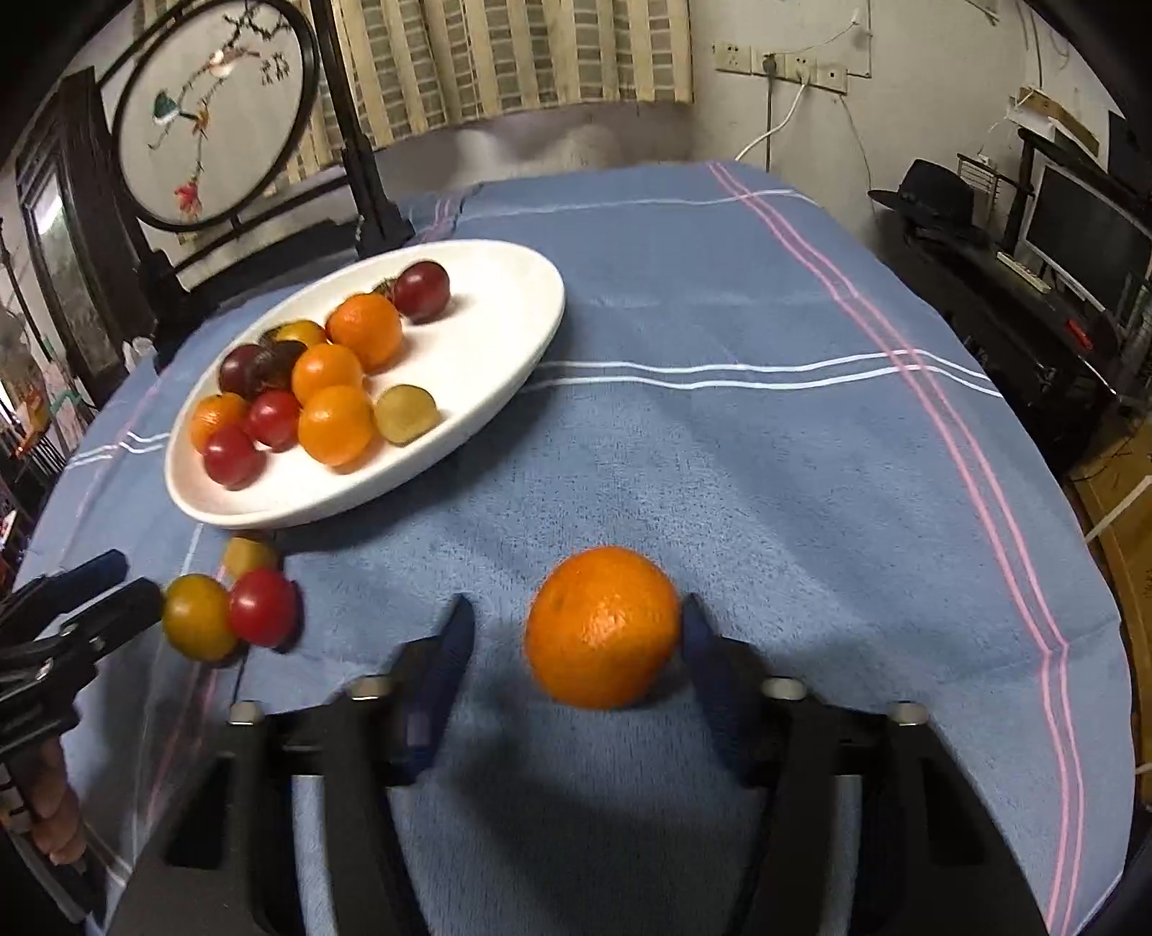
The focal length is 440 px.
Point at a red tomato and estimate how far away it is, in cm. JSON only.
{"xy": [261, 603], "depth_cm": 12.7}
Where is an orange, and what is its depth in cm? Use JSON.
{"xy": [602, 631], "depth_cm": 9.7}
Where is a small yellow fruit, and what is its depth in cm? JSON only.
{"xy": [214, 638], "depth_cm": 12.3}
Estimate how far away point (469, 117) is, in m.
0.714
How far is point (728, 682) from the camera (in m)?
0.079
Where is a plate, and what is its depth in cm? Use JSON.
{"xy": [482, 349], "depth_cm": 22.7}
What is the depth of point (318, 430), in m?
0.164
